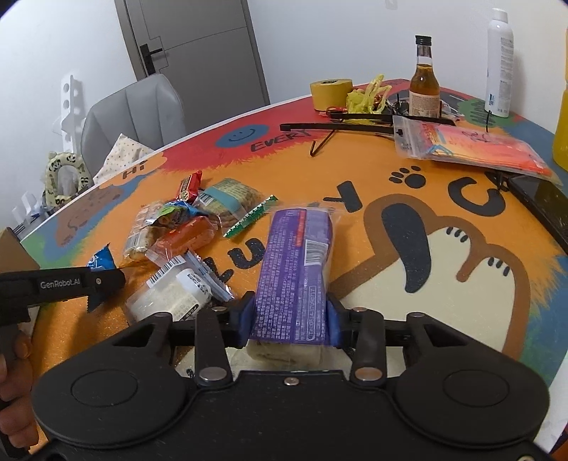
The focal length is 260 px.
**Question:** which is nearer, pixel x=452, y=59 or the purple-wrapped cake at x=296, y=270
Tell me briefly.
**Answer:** The purple-wrapped cake at x=296, y=270, I think.

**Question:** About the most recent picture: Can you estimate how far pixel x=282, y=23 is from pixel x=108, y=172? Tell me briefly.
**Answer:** ~116 centimetres

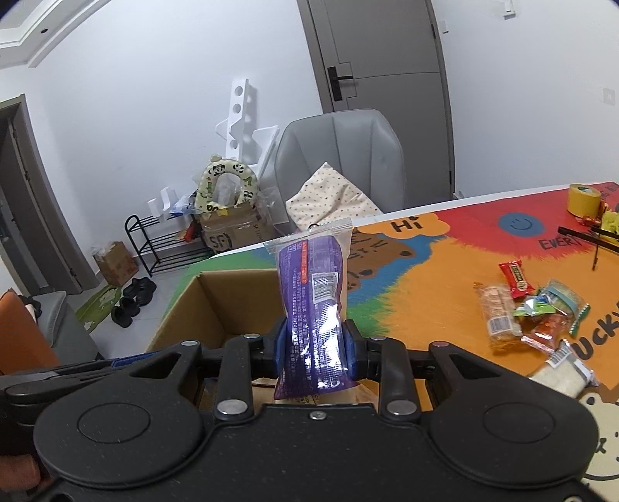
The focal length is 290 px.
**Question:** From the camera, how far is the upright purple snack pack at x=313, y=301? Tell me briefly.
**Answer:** The upright purple snack pack at x=313, y=301 sits about 14 centimetres away.

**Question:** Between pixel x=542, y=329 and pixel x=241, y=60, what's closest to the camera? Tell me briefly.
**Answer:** That would be pixel x=542, y=329.

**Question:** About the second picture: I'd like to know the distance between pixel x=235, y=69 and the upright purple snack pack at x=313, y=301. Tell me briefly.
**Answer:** They're about 188 centimetres apart.

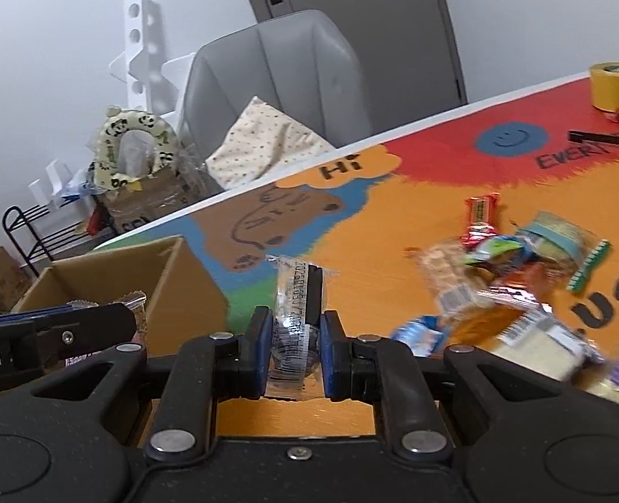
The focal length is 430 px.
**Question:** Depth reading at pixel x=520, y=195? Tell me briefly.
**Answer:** Around 38 centimetres.

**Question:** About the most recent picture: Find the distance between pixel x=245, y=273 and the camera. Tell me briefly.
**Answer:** Close to 42 centimetres.

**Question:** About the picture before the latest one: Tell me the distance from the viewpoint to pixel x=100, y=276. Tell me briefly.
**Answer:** Maybe 218 centimetres.

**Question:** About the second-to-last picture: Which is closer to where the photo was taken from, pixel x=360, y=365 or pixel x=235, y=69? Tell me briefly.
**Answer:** Pixel x=360, y=365 is closer.

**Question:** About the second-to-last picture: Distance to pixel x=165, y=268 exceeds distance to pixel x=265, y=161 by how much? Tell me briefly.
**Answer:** About 47 centimetres further away.

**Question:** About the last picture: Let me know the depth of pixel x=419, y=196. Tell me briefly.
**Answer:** That's 43 centimetres.

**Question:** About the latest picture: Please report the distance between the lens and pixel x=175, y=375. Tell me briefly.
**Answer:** Roughly 8 centimetres.

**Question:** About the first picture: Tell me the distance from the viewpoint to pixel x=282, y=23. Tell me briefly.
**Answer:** The camera is 111 centimetres from pixel x=282, y=23.

